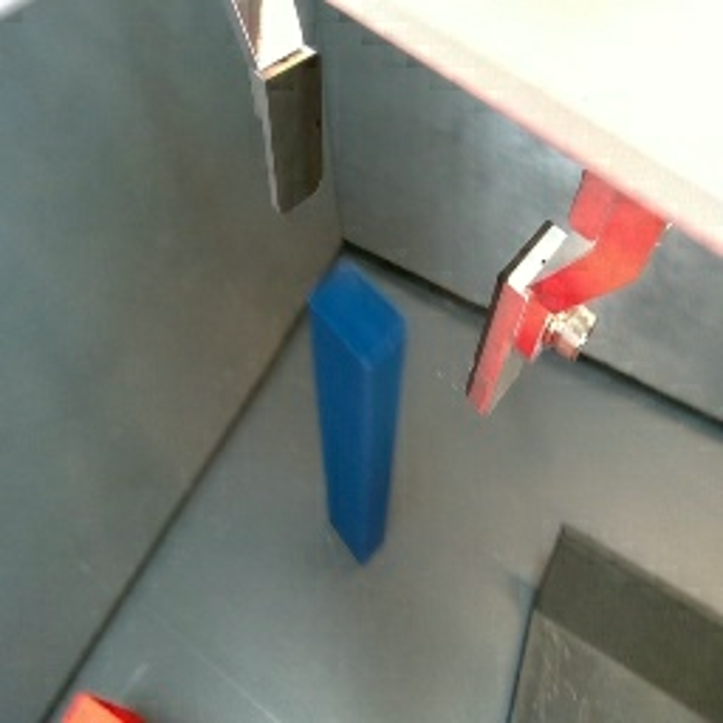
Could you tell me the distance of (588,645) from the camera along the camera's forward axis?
9.22 inches

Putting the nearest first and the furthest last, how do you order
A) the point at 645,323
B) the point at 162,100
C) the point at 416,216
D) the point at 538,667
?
the point at 538,667 < the point at 162,100 < the point at 645,323 < the point at 416,216

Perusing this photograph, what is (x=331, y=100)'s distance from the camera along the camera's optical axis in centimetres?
37.2

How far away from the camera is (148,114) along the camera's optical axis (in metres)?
0.275

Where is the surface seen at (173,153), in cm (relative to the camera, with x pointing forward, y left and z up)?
(28.4, 11.6, 10.2)

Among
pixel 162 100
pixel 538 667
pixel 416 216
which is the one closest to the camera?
pixel 538 667

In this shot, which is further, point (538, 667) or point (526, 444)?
point (526, 444)

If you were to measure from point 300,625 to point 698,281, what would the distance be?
304 mm

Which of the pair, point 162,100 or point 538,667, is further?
point 162,100

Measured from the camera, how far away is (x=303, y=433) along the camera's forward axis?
0.303m

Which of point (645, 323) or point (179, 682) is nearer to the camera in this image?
point (179, 682)

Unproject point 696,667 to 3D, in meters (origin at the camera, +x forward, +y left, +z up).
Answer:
(0.217, -0.170, -0.113)

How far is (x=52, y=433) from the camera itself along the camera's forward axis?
0.231 metres

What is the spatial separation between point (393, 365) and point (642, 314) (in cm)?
24.2

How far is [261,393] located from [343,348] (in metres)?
0.180

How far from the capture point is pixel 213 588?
0.841 feet

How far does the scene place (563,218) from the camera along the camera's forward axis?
0.318 m

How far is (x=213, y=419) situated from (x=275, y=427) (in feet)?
0.137

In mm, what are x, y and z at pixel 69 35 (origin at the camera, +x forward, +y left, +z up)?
(249, 161, 141)

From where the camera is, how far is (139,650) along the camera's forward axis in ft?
0.792

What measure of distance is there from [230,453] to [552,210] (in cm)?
26.2

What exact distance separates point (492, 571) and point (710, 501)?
0.148 m

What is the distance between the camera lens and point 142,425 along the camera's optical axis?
261 millimetres
